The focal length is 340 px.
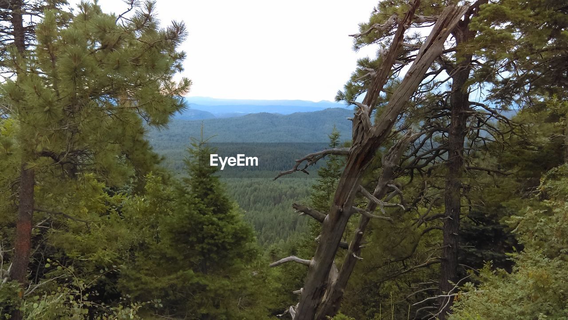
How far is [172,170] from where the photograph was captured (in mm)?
18594

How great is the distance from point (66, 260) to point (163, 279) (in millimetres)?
2627

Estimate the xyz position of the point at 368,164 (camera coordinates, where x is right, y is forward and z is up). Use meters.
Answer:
(1.13, 4.50, -0.06)

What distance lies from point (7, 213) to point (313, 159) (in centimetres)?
779

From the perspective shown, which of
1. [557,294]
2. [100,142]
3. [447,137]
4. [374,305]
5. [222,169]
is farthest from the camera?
[374,305]

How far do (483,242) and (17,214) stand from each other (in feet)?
38.5

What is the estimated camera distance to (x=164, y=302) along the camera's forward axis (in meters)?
10.2

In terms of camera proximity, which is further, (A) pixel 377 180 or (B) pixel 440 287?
(A) pixel 377 180

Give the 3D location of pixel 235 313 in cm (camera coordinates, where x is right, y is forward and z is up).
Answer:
(-146, 1010, -462)

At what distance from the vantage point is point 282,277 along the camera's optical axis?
64.9 feet

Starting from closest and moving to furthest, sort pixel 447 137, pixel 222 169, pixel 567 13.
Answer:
pixel 567 13 → pixel 447 137 → pixel 222 169

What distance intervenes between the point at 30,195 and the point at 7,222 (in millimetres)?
2395

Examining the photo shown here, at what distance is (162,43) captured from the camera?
22.4 feet

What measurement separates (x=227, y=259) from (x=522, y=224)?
7924 millimetres

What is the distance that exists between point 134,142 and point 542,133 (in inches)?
459

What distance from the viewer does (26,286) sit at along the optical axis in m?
7.14

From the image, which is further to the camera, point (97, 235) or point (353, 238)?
point (97, 235)

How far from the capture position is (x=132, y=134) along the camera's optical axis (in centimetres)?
686

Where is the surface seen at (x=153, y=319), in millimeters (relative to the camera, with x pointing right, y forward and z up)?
(-3583, 9227, -4376)

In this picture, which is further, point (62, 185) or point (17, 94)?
point (62, 185)

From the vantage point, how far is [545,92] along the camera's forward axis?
6648 millimetres

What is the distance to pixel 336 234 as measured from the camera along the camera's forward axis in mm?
4812

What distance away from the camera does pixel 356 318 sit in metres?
13.4
